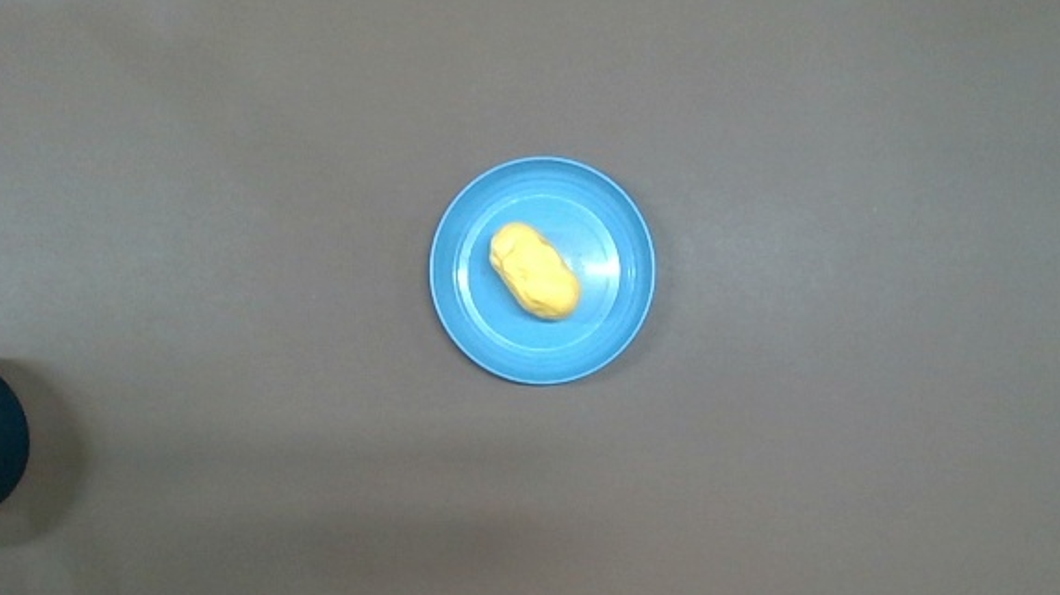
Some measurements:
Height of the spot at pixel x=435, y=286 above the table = 2.3 cm
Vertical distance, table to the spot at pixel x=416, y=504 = 0.0 cm
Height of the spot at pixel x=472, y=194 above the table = 2.0 cm
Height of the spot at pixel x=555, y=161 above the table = 1.9 cm
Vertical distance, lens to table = 65.4 cm
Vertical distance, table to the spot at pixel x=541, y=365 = 1.5 cm
